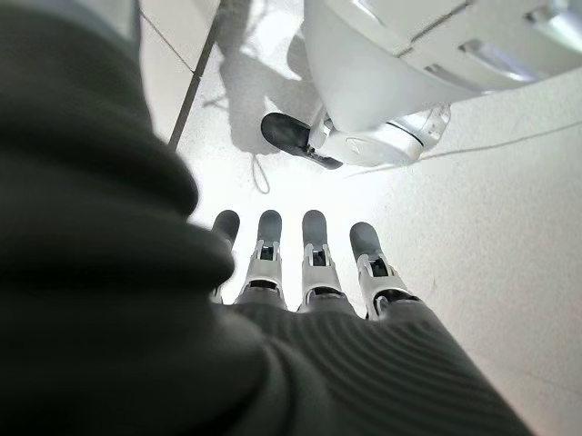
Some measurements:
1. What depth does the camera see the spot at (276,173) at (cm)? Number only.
58.8
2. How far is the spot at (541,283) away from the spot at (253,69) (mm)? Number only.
762
